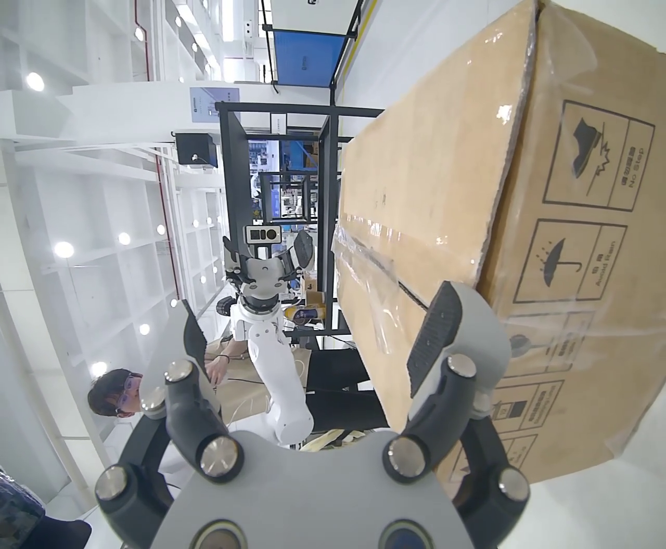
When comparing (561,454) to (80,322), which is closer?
(561,454)

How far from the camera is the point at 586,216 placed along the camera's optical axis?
90 mm

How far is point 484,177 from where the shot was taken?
9.0 cm

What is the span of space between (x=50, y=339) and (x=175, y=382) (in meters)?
3.584

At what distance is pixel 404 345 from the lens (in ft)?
0.525

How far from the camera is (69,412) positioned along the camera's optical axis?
7.955 feet

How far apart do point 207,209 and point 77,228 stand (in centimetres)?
261.0

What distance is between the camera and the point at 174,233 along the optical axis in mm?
5014

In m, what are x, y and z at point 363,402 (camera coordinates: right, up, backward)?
(0.139, -0.487, -0.965)

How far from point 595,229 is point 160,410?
0.542ft

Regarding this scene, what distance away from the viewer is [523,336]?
10.7 centimetres

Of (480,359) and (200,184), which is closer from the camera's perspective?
(480,359)

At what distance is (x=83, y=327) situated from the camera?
3.180 metres

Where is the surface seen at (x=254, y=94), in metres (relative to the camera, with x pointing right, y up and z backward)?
(-0.934, 2.325, -3.089)

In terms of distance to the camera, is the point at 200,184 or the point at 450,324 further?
the point at 200,184

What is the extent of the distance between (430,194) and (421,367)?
3.31 inches

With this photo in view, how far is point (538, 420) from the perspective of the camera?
0.429 feet

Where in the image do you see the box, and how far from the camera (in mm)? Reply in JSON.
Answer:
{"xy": [469, 219], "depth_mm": 97}
